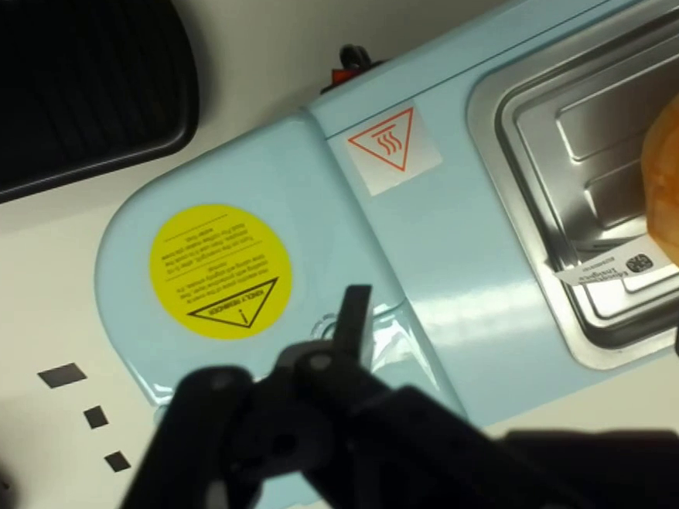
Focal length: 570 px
Judging by the image, how wide do you think the yellow sticker near (219, 258) is? Tell me briefly. That'd be about 2.5 in.
Tell me how far into the scene the yellow sticker near (219, 258) sits, measured from the camera. Tell me briefly. Somewhere near 10.0 in.
